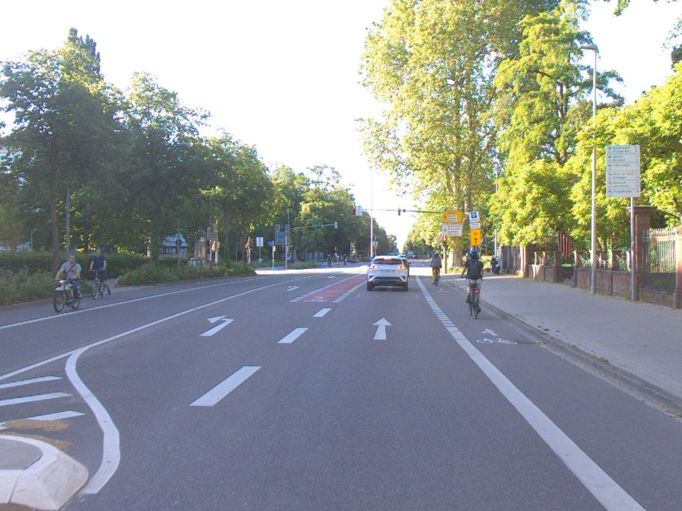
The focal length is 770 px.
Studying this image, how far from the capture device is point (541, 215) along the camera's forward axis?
39.6 meters

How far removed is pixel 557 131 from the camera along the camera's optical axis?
49.8 metres

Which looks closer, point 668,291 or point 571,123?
point 668,291

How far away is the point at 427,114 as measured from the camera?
6079 centimetres

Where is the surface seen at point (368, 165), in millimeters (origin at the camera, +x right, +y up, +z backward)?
(2500, 7905, -70564)

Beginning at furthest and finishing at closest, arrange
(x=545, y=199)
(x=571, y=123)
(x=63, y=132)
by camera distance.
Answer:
(x=571, y=123), (x=545, y=199), (x=63, y=132)

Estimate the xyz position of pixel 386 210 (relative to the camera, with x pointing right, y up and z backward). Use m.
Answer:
(4.23, 3.95, -70.12)

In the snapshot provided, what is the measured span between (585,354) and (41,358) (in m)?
8.44

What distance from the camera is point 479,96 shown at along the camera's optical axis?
63843mm

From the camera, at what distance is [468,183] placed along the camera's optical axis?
70885 mm

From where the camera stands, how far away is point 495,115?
185 feet

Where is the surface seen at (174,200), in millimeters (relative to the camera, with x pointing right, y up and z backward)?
(-9388, 2964, -43728)

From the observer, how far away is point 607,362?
1104cm

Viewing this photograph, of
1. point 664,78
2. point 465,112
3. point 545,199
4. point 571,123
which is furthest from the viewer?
point 465,112

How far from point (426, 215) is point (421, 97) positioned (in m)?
14.3

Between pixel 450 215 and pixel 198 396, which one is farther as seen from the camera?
pixel 450 215

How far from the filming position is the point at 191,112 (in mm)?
43965

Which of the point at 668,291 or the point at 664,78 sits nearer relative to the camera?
the point at 668,291

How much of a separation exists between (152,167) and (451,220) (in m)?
34.0

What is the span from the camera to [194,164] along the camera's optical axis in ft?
140

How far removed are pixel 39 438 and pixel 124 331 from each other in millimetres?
9873

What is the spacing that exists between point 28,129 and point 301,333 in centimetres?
1791

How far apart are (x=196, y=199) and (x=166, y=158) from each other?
10368mm
